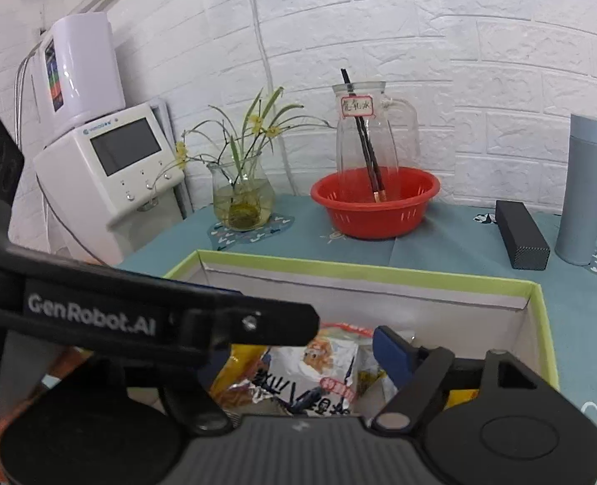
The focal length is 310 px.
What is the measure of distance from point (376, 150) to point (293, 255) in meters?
0.19

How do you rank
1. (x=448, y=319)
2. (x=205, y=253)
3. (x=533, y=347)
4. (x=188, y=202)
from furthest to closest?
(x=188, y=202) > (x=205, y=253) > (x=448, y=319) > (x=533, y=347)

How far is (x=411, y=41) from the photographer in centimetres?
38.9

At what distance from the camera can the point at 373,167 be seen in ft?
1.47

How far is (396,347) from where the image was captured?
112 millimetres

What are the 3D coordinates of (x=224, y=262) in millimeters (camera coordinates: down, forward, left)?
(17, 267, 64)

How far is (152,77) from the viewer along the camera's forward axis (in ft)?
2.10

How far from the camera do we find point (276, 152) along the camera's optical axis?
604 millimetres

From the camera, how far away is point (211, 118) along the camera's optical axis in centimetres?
62.7

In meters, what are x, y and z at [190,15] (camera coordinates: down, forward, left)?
(-0.496, 0.515, 0.236)

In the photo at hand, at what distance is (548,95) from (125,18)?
0.97 m

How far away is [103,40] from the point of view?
1.682 feet

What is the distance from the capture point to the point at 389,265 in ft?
1.18

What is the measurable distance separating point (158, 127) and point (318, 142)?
404 millimetres

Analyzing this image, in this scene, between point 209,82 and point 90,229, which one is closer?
point 209,82

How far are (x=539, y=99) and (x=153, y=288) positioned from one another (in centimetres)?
53.7

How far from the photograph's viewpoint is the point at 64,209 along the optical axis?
67.4cm

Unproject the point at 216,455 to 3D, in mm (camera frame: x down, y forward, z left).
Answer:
(37, 44, 15)

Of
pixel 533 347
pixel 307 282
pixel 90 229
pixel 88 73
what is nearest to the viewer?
pixel 533 347

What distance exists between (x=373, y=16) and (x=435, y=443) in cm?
53.9

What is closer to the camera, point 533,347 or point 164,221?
point 533,347

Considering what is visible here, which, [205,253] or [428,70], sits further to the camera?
[428,70]

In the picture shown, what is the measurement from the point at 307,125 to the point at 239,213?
0.20m
